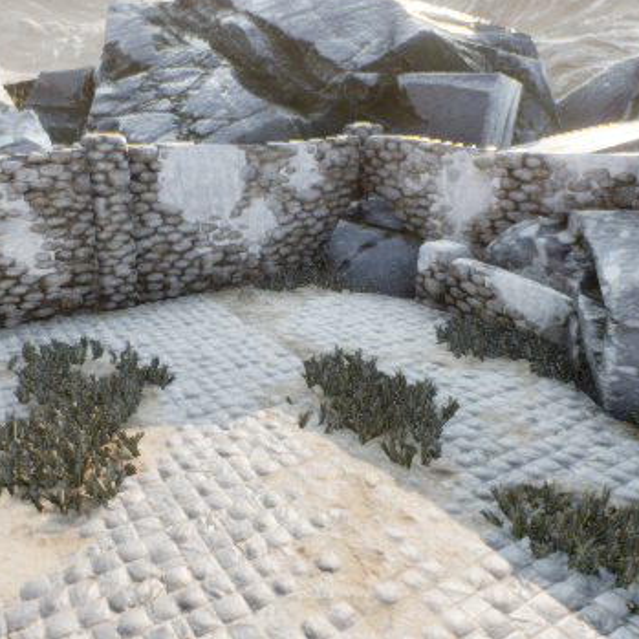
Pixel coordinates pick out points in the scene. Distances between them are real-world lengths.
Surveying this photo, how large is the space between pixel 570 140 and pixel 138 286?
10.8 m

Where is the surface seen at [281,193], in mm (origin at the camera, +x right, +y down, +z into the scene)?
(-885, -2716, 12436)

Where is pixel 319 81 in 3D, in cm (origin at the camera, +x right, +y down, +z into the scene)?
(-9, -658, 1609)

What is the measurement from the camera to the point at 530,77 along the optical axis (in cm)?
1824

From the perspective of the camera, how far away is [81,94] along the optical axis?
63.6 feet

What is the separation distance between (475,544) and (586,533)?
3.23ft

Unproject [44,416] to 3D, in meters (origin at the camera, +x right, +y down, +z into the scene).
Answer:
(-3.43, 1.20, 6.93)

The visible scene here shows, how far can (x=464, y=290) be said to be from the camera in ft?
36.5

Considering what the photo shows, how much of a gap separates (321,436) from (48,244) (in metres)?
6.18

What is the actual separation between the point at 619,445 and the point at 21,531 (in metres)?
6.73

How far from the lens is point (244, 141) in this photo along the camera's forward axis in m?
14.0

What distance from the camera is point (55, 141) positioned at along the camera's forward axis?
20.3 meters

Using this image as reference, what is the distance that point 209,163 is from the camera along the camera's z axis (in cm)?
1126

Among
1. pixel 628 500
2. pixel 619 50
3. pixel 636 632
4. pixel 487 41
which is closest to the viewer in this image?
pixel 636 632

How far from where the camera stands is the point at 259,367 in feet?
29.4

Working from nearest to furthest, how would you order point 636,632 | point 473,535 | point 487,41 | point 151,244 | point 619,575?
1. point 636,632
2. point 619,575
3. point 473,535
4. point 151,244
5. point 487,41

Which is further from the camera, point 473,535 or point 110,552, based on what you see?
point 473,535

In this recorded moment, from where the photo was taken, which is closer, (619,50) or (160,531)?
(160,531)

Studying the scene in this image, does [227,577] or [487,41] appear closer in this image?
[227,577]

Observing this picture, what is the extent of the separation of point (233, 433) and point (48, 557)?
263 cm

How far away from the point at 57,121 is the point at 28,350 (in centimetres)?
1463

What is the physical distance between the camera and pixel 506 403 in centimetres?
830

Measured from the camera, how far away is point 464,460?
6.99 metres
